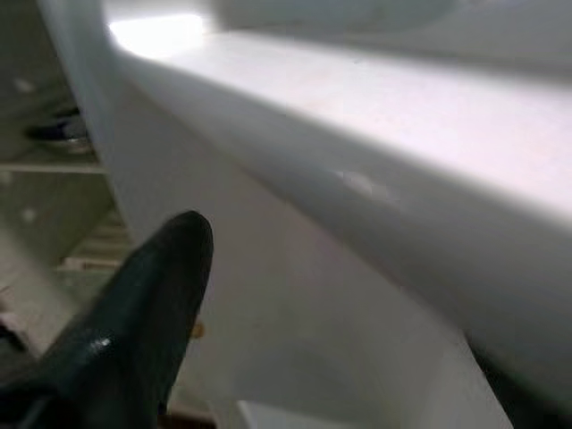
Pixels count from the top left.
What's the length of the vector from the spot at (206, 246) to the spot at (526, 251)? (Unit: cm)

8.1 cm

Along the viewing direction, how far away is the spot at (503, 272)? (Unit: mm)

106 mm

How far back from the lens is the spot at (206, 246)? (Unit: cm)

9.8 cm

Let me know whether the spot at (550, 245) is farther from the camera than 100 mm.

nope

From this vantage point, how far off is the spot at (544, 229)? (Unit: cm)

7.9 cm

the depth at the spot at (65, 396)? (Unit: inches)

2.6 in

